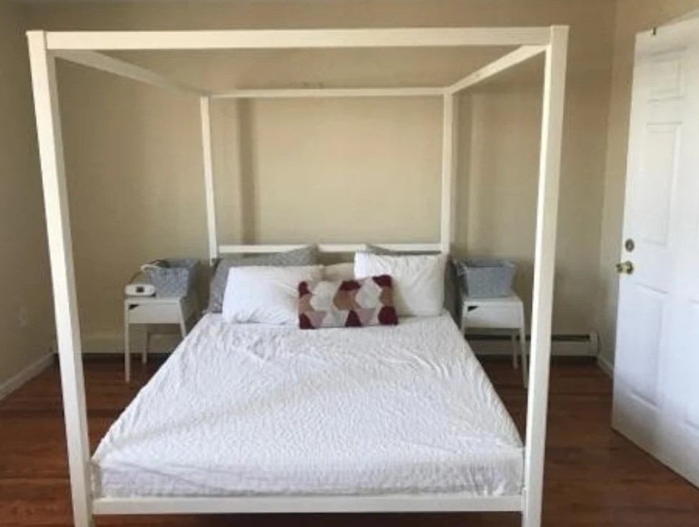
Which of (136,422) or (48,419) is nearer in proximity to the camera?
(136,422)

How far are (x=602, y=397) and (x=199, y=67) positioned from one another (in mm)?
3077

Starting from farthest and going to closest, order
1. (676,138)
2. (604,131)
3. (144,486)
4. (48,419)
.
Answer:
(604,131) → (48,419) → (676,138) → (144,486)

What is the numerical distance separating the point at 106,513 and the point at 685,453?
7.47 feet

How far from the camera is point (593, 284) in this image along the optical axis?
4004 millimetres

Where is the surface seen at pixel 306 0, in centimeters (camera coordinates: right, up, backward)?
(-26, 155, -367)

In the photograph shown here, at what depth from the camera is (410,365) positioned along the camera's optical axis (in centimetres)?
273

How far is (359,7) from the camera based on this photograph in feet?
12.2

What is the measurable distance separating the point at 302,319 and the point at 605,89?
232cm

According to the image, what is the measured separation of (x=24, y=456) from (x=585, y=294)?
331 centimetres

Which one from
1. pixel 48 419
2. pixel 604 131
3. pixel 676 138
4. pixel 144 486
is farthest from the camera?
pixel 604 131

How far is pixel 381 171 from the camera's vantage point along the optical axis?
3.93 meters

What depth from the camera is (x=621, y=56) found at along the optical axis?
364 centimetres

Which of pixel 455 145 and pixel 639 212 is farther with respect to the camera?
pixel 455 145

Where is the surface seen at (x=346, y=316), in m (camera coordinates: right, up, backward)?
(-0.02, -0.28, -3.28)

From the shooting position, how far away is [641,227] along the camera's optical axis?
279 cm

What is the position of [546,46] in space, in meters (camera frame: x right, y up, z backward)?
(0.54, 0.59, -1.69)

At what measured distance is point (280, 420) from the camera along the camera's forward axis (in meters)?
2.19

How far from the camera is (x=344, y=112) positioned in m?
3.87

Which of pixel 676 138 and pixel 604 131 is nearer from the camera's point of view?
pixel 676 138

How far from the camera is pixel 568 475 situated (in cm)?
269

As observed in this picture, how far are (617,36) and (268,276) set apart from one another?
2501 mm

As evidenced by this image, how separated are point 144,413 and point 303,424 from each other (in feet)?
1.96
